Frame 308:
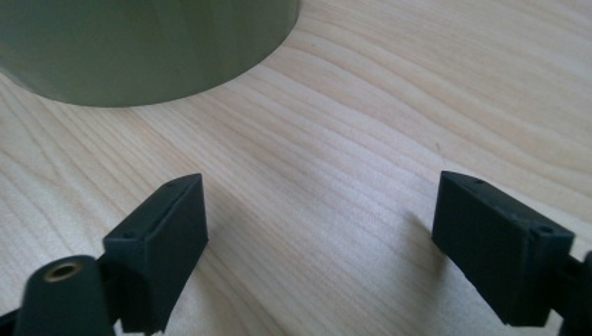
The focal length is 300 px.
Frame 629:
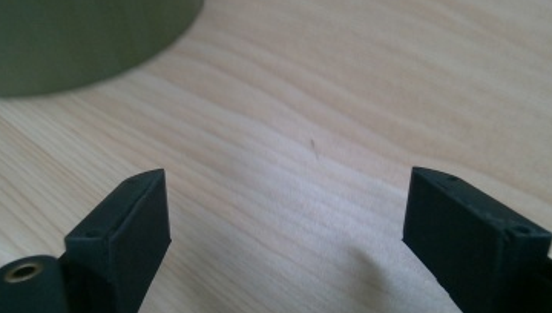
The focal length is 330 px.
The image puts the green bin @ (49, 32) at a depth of 118 millimetres.
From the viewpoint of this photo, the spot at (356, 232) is 119 millimetres away.
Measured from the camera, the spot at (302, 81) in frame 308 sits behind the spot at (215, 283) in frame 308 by 42 millimetres.
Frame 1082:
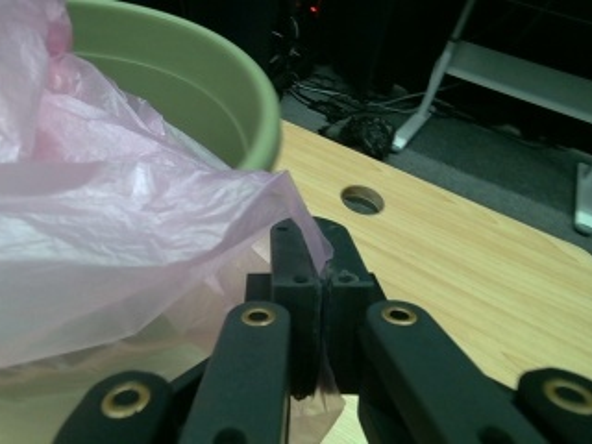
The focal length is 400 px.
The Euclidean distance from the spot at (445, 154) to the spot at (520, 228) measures 1377 millimetres.
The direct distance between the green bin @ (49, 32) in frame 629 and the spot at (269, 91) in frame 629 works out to 88 millimetres.
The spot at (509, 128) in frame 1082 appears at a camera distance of 1953 millimetres.
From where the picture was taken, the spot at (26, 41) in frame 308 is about 85 millimetres away.
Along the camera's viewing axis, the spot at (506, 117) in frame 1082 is 1957 millimetres out.
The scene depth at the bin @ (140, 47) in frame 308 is 91 millimetres.
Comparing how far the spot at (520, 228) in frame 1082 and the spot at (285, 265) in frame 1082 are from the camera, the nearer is the spot at (285, 265) in frame 1082.
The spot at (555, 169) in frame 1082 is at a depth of 1809 millimetres.
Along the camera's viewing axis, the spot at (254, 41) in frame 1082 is 1652 millimetres out.
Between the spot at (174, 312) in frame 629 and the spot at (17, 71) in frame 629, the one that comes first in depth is the spot at (174, 312) in frame 629.
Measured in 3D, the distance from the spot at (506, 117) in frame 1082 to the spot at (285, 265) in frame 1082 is 2180 millimetres.
